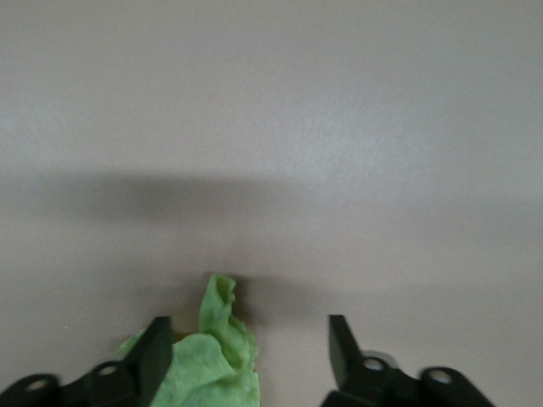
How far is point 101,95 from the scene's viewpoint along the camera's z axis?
7.94 inches

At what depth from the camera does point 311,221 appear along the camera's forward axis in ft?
0.700

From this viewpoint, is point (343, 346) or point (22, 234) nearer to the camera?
point (343, 346)

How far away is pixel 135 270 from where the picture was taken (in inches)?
8.37

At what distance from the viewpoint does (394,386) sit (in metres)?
0.100

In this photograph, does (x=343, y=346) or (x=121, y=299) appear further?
(x=121, y=299)

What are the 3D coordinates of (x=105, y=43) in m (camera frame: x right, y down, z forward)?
(-0.099, -0.096, 0.199)

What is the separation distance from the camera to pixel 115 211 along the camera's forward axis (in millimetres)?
209

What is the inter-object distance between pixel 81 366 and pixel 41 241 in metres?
0.086

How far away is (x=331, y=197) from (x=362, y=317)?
83mm

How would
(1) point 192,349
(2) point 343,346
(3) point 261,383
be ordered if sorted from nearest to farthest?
(2) point 343,346 → (1) point 192,349 → (3) point 261,383

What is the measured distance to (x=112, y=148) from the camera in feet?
0.672

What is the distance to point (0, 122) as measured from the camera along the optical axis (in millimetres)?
202

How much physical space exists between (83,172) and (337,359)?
18.0 cm

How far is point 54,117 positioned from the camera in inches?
7.95

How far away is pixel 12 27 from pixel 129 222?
0.133 metres

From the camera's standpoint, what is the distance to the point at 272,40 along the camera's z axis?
0.662 ft

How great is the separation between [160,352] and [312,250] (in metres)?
0.110

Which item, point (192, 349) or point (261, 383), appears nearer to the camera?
point (192, 349)

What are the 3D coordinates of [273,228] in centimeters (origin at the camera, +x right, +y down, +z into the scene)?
(0.1, 1.6, 21.3)

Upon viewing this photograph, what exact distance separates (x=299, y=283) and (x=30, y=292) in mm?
172

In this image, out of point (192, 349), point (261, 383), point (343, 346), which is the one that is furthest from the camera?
point (261, 383)

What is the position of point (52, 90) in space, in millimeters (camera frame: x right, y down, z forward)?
(-133, -69, 201)
